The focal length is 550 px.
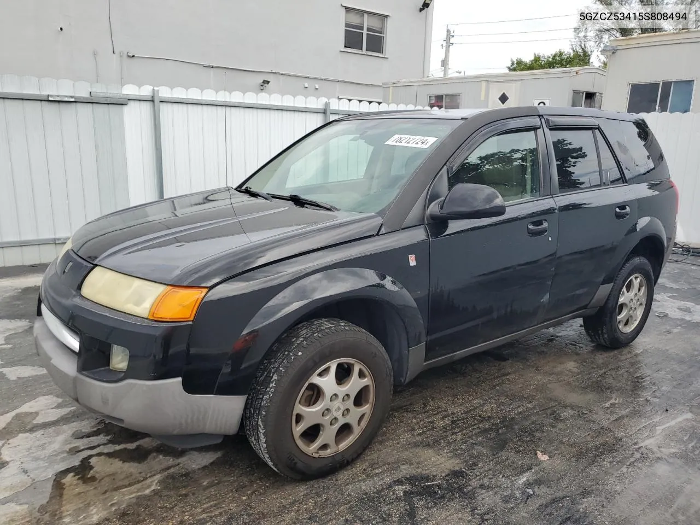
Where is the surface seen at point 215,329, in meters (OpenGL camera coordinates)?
(-0.56, -0.28, -2.28)

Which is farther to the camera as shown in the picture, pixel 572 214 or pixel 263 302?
pixel 572 214

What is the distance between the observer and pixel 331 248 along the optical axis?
264cm

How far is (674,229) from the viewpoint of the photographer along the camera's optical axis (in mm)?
4738

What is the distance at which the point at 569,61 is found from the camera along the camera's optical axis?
37.8m

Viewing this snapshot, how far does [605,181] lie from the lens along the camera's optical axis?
13.3 feet

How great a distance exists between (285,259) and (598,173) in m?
2.66

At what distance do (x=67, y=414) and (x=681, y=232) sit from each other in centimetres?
880

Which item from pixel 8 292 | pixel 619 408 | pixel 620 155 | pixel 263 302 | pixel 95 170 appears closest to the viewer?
pixel 263 302

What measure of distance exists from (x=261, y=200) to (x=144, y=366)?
56.6 inches

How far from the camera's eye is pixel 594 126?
4.08m

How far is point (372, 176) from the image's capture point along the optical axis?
325 centimetres

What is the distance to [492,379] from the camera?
3.94 m

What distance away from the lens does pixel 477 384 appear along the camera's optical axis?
3.85m

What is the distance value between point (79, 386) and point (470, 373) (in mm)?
2630

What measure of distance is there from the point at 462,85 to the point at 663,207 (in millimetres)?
13889

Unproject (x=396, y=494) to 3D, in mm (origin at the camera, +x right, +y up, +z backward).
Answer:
(221, -1097, -2615)

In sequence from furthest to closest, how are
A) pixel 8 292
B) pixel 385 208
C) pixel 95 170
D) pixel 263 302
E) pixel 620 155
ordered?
1. pixel 95 170
2. pixel 8 292
3. pixel 620 155
4. pixel 385 208
5. pixel 263 302

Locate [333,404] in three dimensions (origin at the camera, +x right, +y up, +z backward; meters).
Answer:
(-0.08, -0.68, -2.62)

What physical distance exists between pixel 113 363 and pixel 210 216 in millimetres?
980

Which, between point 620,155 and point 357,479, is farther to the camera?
point 620,155

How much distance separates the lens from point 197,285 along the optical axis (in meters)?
2.27

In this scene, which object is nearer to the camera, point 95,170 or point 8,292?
point 8,292
